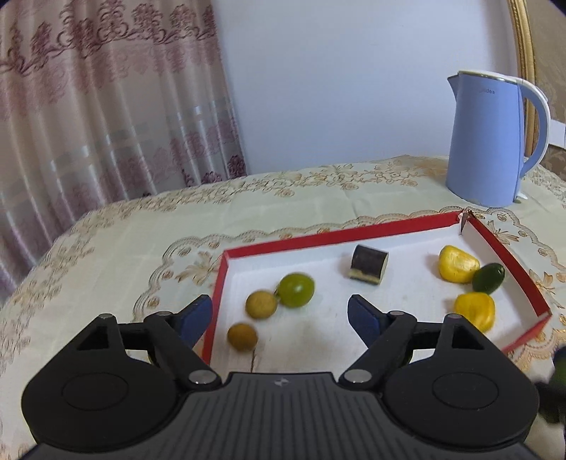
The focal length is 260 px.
[request] Need depth of the patterned tablecloth located at [142, 241] from the camera. Answer in cm.
[reply] 42.2 cm
[request] The red-rimmed tray located at [389, 226] closer than 70 cm to the lens? Yes or no?
[reply] yes
[request] From where this photo was taken, how far away is the green round fruit located at [295, 289], in cm?
[reply] 24.2 cm
[request] how far apart the dark cut cylinder located at [369, 264] and the patterned tablecloth located at [142, 241]
Answer in cm.
[reply] 37.5 cm
